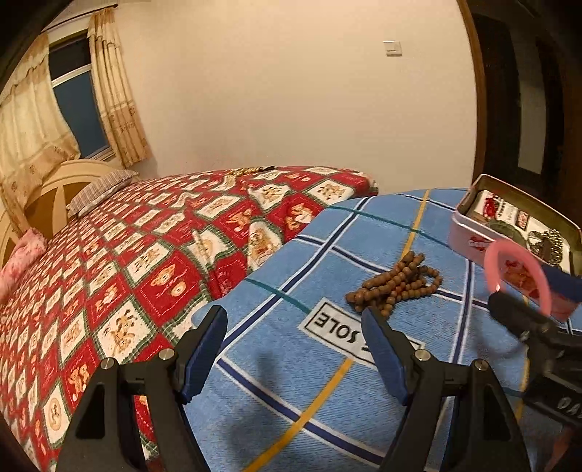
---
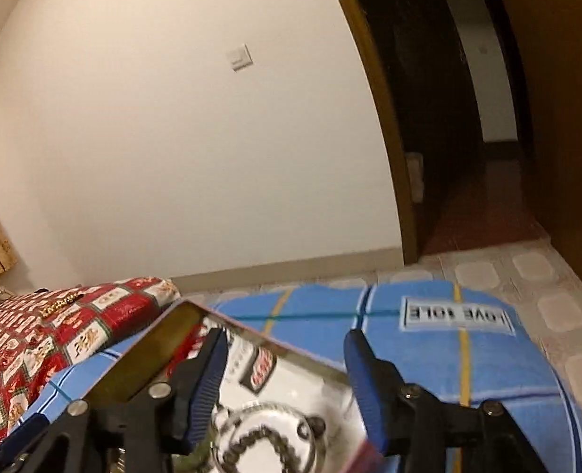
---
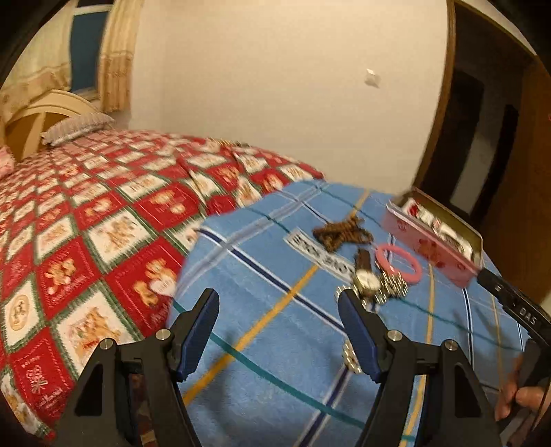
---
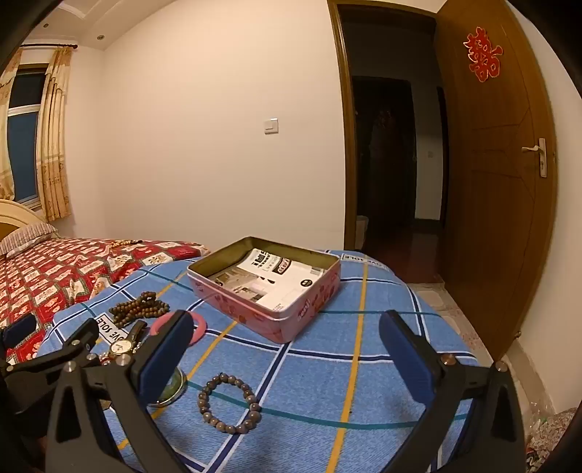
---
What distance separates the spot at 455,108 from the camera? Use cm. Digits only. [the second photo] 211.7
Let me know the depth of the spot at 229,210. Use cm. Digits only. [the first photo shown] 36.8
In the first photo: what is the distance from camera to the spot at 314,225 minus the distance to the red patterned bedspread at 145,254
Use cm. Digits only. -5.2
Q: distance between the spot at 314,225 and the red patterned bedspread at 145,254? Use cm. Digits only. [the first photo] 28.0
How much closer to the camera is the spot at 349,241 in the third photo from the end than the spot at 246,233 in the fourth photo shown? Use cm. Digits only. 22.4
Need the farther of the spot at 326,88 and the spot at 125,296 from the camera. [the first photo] spot at 326,88
